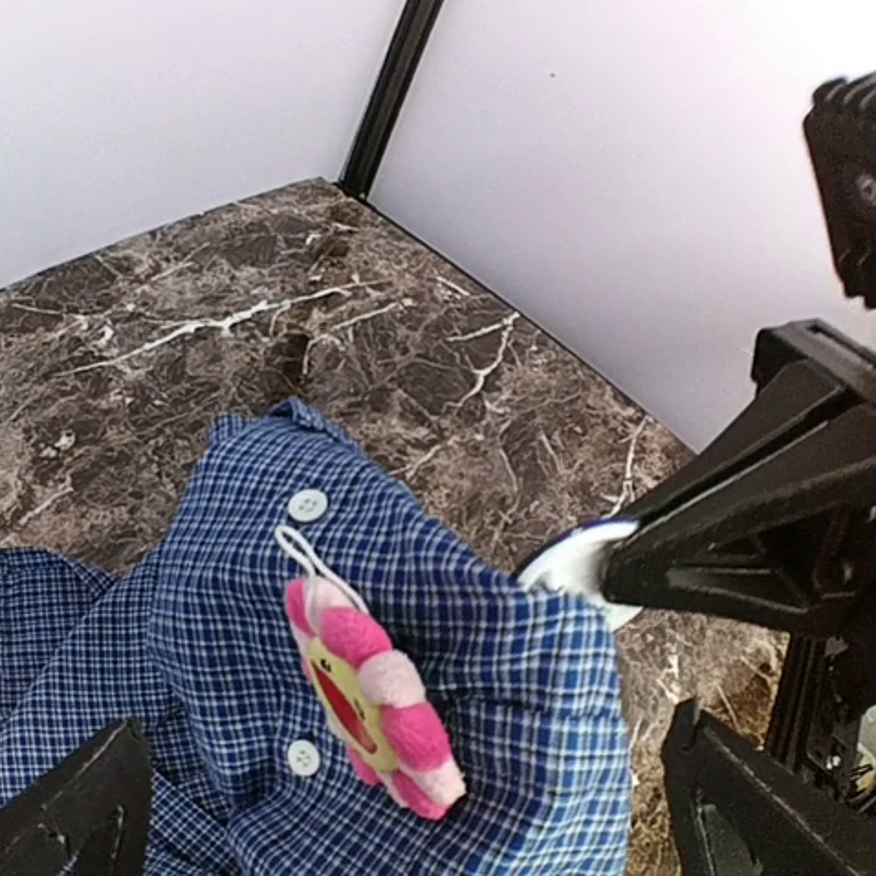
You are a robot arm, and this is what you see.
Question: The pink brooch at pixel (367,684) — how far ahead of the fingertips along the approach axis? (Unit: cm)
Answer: 4 centimeters

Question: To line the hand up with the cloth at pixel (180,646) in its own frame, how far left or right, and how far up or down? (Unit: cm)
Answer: 8 centimeters to the left / 7 centimeters down

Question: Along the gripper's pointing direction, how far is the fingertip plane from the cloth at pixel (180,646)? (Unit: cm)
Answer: 10 centimeters

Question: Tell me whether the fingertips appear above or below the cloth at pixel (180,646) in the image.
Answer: below

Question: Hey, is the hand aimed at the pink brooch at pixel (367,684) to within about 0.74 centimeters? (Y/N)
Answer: N

